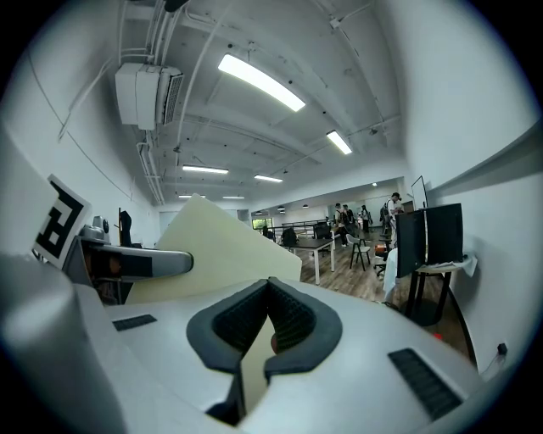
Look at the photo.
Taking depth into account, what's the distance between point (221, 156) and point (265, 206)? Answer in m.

Estimated: 3.093 m.

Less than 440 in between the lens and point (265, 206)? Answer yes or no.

yes

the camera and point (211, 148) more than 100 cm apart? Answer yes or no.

yes

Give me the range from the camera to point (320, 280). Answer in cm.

Its depth is about 226.5 cm.

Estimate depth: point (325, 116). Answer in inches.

89.4 in.

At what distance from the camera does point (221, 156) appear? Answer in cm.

383.3 cm, roughly.

